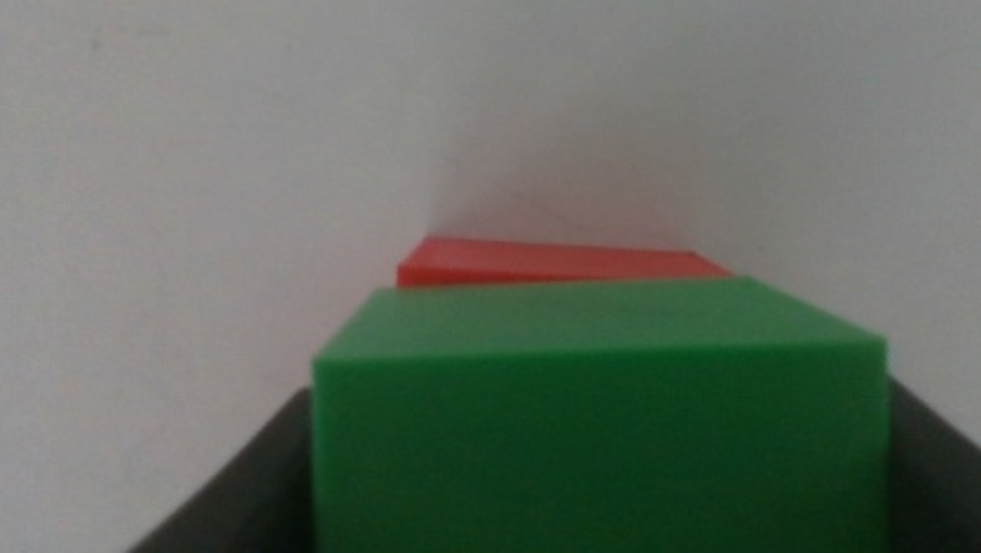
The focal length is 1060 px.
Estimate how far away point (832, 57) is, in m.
0.187
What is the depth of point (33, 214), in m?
0.176
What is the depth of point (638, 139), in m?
0.184
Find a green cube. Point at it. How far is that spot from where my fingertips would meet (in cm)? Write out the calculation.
Where the fingertips would meet: at (598, 466), depth ≈ 11.9 cm
Green cube: at (602, 444), depth ≈ 9.3 cm
Ahead = object depth − fingertip depth = 9.3 − 11.9 = -2.6 cm
Right of the fingertips ≈ -0.1 cm
Down from the fingertips ≈ -0.9 cm
Distance = √(ahead² + right² + down²) = √((-2.6)² + (-0.1)² + (-0.9)²) = 2.8 cm
